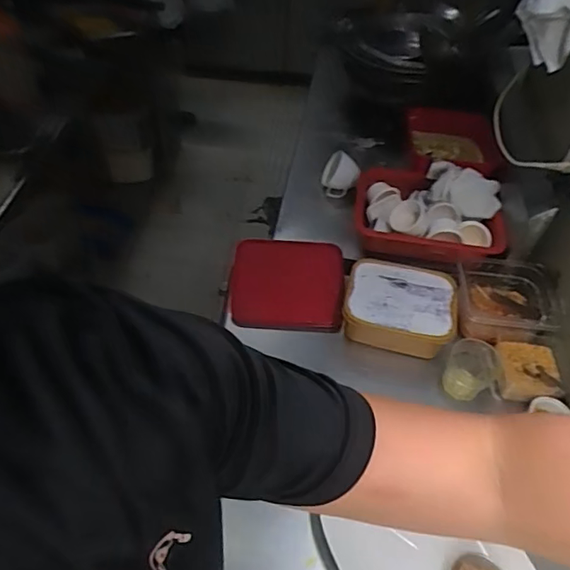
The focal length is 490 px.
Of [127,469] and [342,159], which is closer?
[127,469]

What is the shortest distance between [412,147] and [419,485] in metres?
1.050

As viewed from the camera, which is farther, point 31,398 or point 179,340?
point 179,340

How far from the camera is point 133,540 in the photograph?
220mm

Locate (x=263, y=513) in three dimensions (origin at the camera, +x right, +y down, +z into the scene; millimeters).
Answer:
(-29, 307, 663)

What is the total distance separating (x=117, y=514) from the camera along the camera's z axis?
0.692 feet

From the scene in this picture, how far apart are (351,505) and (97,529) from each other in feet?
0.436

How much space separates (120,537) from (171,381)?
0.226ft

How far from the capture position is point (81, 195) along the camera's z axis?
6.220 ft

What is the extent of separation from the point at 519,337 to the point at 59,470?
79.9cm

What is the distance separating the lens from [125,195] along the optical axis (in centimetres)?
193.4

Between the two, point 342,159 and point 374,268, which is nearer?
point 374,268

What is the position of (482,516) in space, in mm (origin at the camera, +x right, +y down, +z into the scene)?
(108, 126, 270)

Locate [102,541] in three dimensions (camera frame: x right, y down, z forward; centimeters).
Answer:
(-7.7, 10.8, 20.7)

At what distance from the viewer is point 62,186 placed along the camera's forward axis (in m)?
1.856

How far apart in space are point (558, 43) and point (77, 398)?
0.764m

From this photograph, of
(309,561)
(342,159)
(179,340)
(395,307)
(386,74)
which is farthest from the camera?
(386,74)

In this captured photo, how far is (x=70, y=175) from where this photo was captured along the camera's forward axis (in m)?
1.833

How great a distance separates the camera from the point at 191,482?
0.238 metres

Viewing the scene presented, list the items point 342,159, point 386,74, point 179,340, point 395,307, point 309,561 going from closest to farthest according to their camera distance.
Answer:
1. point 179,340
2. point 309,561
3. point 395,307
4. point 342,159
5. point 386,74

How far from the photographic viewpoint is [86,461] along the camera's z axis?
20.5 cm

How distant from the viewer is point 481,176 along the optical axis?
971 millimetres

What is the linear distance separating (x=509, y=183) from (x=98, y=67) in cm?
120.0
